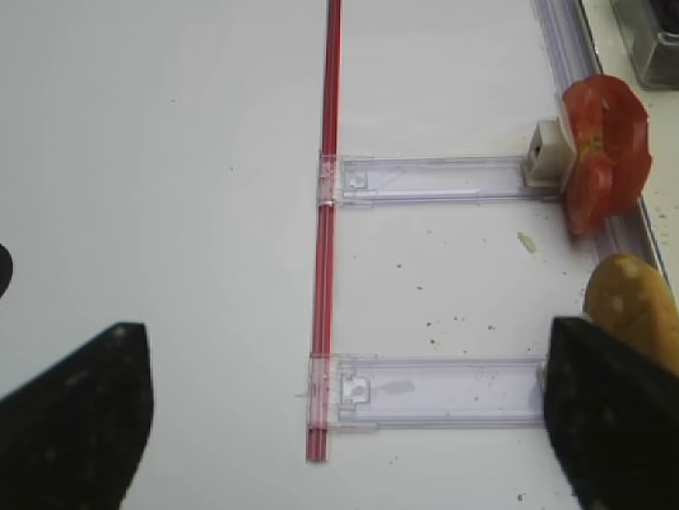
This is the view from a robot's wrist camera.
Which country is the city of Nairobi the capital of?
Nairobi is the capital of Kenya.
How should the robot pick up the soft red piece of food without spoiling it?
It should grip the tomato gently and slowly, since squeezing hard would crush it and make it drip.
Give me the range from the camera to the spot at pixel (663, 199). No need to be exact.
38 centimeters
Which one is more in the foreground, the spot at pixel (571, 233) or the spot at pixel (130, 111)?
the spot at pixel (571, 233)
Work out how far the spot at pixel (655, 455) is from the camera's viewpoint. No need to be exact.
8 centimeters
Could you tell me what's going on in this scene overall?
A pale, flat surface is seen from close above, with a long red strip running down it and two clear plastic strips branching off to the right. Some red tomato and a rounded yellowish-brown item sit along the right side, and small crumbs or specks are scattered about. Dark, blurry gripper fingers poke in at the lower left and lower right.
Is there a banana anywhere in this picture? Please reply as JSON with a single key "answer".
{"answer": "no"}
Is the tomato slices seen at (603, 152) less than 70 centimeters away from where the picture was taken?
yes
